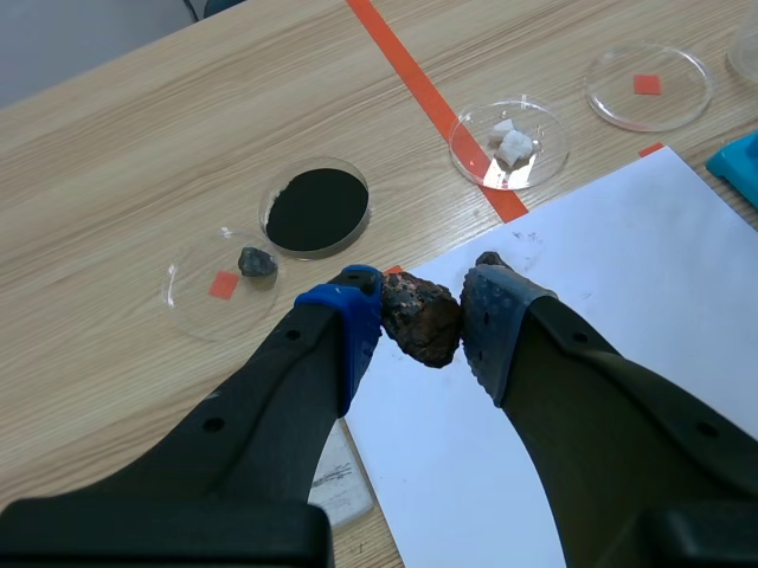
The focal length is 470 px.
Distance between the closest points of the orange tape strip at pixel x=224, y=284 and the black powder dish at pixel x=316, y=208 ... 4 cm
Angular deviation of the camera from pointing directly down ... 28°
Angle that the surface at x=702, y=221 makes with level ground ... 0°
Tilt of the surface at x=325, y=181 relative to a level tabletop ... 1°
